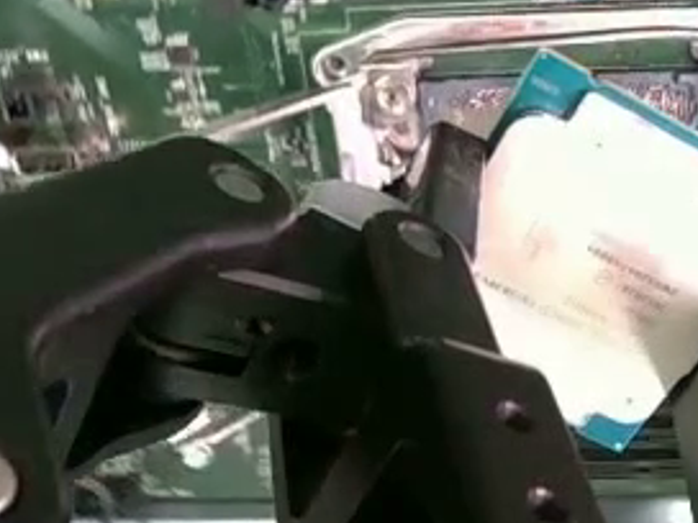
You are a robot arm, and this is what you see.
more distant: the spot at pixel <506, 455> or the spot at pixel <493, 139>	spot at pixel <493, 139>
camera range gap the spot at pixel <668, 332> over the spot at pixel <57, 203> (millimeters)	55
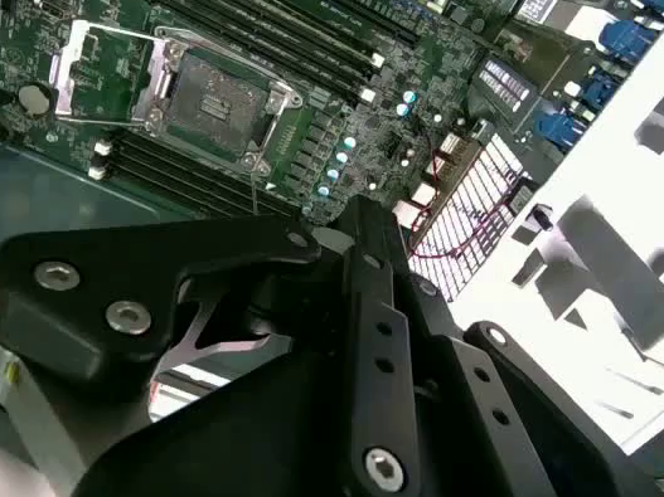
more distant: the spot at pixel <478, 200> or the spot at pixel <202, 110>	spot at pixel <202, 110>
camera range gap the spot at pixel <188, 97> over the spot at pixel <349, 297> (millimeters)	234
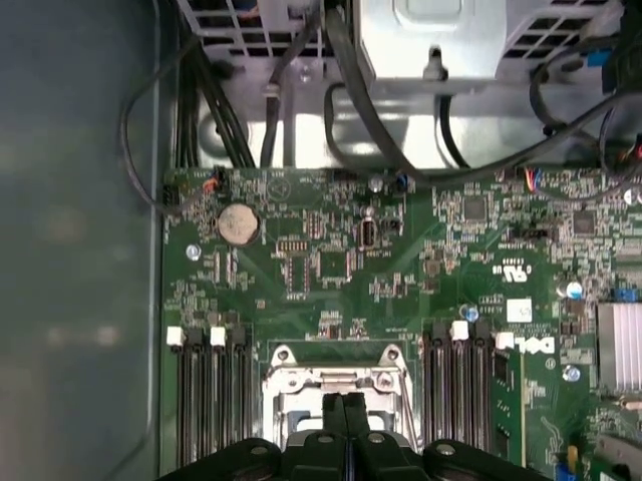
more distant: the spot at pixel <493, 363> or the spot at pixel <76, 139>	spot at pixel <493, 363>
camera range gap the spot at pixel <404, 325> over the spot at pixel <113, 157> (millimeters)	43
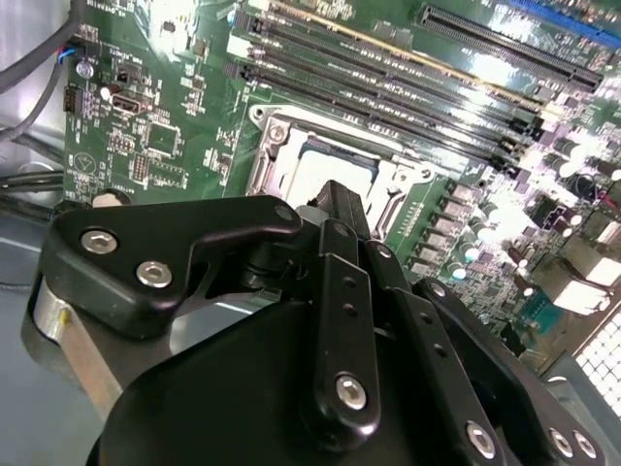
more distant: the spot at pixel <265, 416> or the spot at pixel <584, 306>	spot at pixel <584, 306>
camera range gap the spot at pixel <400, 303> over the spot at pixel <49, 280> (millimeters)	26
